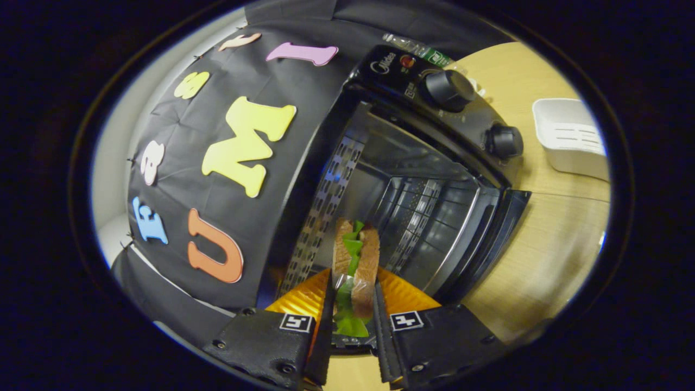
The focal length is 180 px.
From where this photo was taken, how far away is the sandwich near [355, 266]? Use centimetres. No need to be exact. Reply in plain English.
Along the camera's viewing axis, the sandwich near [355, 266] is 12 centimetres out.
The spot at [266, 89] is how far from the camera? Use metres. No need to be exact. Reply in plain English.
The estimated depth of the spot at [266, 89] from the camera is 0.46 metres.
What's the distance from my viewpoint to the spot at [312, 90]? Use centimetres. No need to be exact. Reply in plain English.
The spot at [312, 90] appears at a camera distance of 48 centimetres.
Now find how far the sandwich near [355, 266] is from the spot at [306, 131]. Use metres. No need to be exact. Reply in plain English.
The direct distance between the spot at [306, 131] and the sandwich near [355, 266] works out to 0.50 metres.
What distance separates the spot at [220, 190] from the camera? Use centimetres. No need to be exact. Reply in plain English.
The spot at [220, 190] appears at a camera distance of 50 centimetres.
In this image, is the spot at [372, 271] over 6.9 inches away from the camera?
Nope.
